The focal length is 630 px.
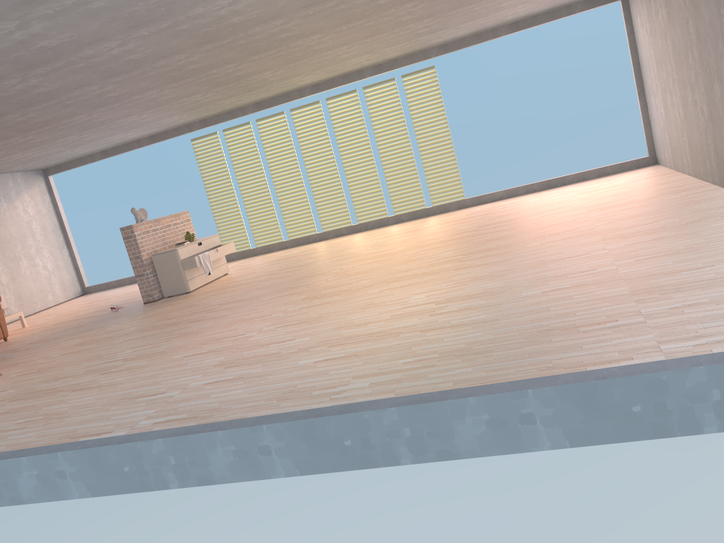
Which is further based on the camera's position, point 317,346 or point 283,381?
point 317,346

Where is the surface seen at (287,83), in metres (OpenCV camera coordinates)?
(-1.09, -2.76, 9.17)

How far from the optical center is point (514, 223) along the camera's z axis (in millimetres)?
7010

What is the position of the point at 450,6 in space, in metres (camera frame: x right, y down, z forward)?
(0.97, -2.92, 6.91)

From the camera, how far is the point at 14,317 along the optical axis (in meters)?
9.19

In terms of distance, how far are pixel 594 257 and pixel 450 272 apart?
1205mm

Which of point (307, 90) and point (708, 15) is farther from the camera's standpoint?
point (307, 90)

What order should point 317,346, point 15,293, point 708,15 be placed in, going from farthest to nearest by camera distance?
point 15,293 → point 708,15 → point 317,346

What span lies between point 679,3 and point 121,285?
10.0 m

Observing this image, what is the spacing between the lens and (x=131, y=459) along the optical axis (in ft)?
8.98

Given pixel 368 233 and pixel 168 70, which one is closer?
pixel 168 70

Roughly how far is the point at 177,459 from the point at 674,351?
6.91 feet

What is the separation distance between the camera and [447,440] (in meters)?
2.32

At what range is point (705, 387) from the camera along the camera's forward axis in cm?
204

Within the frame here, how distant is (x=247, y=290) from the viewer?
7.21 m

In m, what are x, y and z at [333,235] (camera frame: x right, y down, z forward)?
(-0.48, -0.61, 10.53)

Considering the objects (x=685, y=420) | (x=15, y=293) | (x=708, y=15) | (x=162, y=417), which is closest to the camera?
(x=685, y=420)

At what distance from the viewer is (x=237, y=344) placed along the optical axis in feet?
15.3

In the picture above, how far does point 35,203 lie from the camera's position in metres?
11.5

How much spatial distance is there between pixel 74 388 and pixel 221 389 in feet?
5.40

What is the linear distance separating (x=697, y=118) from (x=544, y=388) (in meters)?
5.23

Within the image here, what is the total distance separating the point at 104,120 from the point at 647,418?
801 centimetres

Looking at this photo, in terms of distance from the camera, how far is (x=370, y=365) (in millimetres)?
3368
